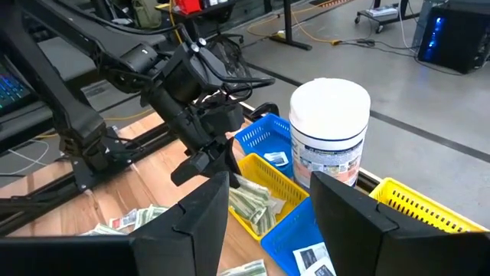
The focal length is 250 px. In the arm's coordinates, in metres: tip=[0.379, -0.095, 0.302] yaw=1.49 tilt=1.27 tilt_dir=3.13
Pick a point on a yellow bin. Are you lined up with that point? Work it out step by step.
Yellow bin: pixel (257, 171)
Going straight down, the gripper lands: below the picture
Error right in the picture ≈ -0.053 m
Error up in the picture ≈ 0.282 m
Picture right, in the arm's axes = (cos(yaw), sin(yaw)) = (cos(1.49), sin(1.49)) = (0.081, 0.997)
Picture up, in the arm's axes = (-sin(yaw), cos(yaw)) = (-0.997, 0.081)
Move = error right × picture right + error up × picture up = -0.053 × (0.081, 0.997) + 0.282 × (-0.997, 0.081) = (-0.285, -0.030) m
Target = tip + move = (0.379, -0.095) + (-0.285, -0.030) = (0.094, -0.125) m
Distance to move = √((-0.285)² + (-0.030)²) = 0.287 m
Lined up (within 0.02 m)? 0.287 ≥ 0.02, so no
